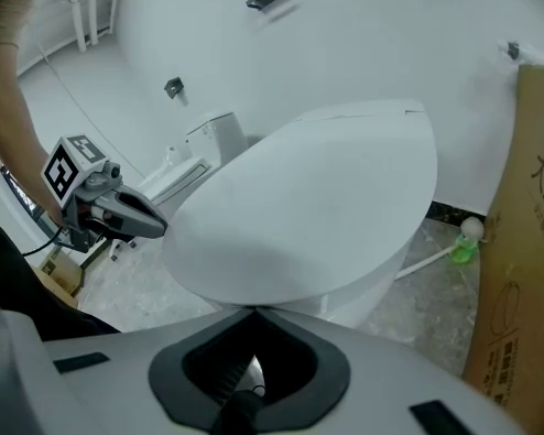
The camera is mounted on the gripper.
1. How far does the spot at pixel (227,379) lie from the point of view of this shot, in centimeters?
Roughly 6.6cm.
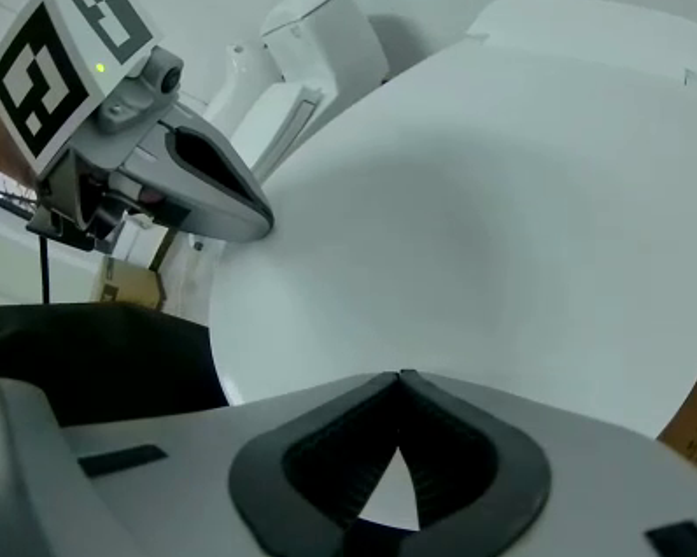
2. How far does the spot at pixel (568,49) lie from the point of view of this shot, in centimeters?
Roughly 18.2cm.
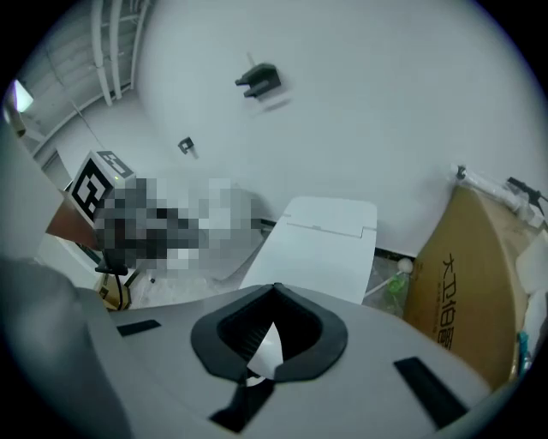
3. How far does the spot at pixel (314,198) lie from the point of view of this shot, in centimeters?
Roughly 61.1cm.
